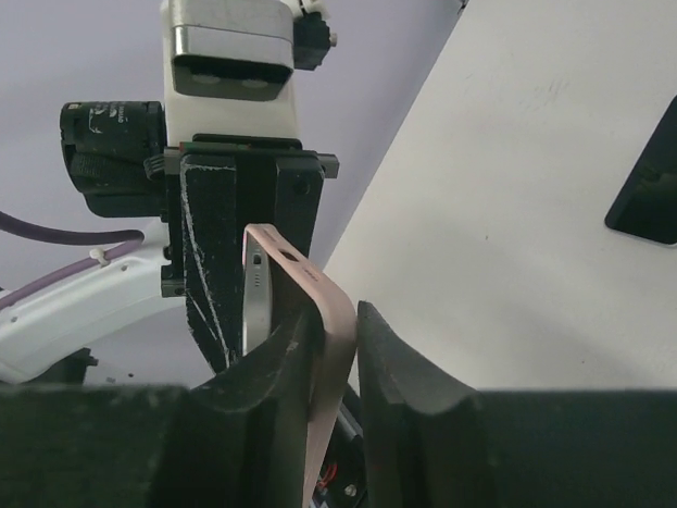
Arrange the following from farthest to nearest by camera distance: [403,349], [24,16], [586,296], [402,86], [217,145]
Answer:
1. [402,86]
2. [24,16]
3. [586,296]
4. [217,145]
5. [403,349]

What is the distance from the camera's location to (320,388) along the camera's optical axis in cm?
11.7

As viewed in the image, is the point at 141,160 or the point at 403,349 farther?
the point at 141,160

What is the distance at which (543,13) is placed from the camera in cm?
57.0

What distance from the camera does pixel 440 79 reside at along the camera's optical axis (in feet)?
2.27

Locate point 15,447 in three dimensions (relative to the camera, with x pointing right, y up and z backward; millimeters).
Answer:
(-24, -14, -31)

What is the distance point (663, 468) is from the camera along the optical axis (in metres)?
0.03

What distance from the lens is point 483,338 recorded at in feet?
1.52

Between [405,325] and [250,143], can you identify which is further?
[405,325]

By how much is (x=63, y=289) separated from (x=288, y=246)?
24.5 cm

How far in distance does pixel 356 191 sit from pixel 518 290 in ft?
1.53

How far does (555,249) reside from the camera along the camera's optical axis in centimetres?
43.5

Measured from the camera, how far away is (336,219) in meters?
0.86

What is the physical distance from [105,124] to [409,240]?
17.49 inches

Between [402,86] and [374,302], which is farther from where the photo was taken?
[402,86]

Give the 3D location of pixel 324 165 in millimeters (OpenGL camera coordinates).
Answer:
(-7, 43, -208)

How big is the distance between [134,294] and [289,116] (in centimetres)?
19.6

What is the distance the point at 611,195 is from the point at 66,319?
1.602 feet

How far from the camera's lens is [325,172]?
0.21 meters

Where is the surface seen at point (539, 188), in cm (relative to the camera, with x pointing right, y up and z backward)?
(22.6, 7.3, -47.6)

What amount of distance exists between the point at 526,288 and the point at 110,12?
63.6 centimetres

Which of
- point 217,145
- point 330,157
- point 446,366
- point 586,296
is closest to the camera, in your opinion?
point 217,145

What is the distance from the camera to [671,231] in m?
0.36
